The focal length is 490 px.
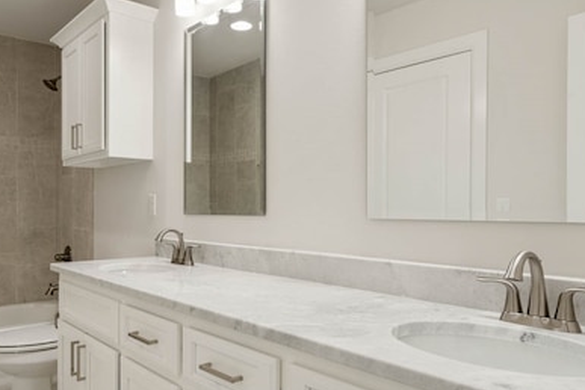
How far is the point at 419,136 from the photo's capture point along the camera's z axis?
1458 mm

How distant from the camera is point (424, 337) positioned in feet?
3.73

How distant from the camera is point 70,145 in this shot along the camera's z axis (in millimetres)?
2713

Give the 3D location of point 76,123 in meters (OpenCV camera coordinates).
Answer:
(-1.22, -0.40, 2.65)

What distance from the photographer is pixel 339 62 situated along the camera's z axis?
1.68 metres

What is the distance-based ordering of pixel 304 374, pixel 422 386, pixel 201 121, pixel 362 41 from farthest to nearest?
pixel 201 121 → pixel 362 41 → pixel 304 374 → pixel 422 386

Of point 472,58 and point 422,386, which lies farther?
point 472,58

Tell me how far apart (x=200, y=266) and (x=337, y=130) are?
2.94ft

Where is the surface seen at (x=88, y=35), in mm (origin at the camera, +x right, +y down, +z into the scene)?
(-1097, -855, 2544)

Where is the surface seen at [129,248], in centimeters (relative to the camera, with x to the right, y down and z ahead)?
(-97, 32, 282)

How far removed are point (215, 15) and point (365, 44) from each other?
2.95 feet

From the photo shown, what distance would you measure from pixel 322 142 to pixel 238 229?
23.1 inches

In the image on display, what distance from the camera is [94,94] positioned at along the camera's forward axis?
2.51m

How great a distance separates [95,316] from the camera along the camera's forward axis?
5.78ft

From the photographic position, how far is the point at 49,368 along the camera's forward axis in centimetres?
242

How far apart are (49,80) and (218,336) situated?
3.36m

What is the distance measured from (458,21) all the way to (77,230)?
3038 millimetres

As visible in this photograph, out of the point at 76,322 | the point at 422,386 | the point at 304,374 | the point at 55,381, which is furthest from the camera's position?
the point at 55,381

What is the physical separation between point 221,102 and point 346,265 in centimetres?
100

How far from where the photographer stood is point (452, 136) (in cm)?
138

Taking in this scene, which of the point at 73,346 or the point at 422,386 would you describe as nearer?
the point at 422,386

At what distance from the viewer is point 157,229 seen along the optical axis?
101 inches

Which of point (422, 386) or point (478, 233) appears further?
point (478, 233)
